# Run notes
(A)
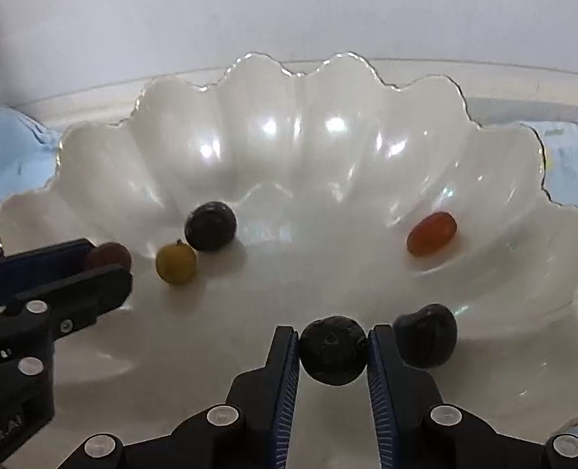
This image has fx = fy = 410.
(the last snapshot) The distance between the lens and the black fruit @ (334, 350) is 10.9 centimetres.
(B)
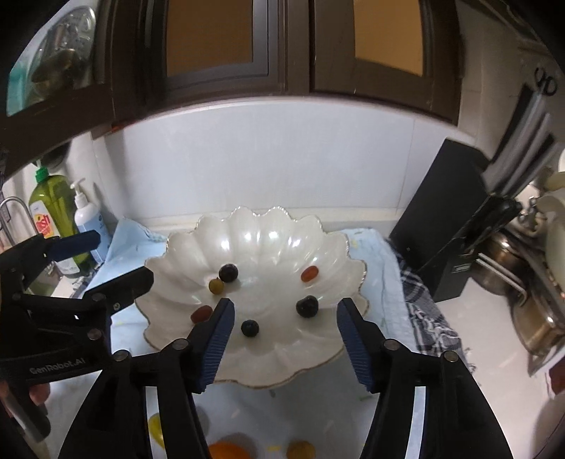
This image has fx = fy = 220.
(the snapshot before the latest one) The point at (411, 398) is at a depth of 7.9 centimetres.
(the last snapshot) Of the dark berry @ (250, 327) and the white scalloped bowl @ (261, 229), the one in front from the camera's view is the dark berry.
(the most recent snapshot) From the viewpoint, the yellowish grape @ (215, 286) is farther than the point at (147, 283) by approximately 16.4 centimetres.
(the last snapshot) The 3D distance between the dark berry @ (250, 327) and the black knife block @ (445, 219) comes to 28.2 centimetres.
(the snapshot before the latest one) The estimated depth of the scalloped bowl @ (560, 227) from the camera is 14.4 centimetres.
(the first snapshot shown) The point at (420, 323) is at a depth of 15.8 centimetres.
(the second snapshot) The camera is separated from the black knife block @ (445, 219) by 22.8 centimetres.
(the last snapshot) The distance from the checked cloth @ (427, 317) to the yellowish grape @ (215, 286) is 30.3 centimetres.
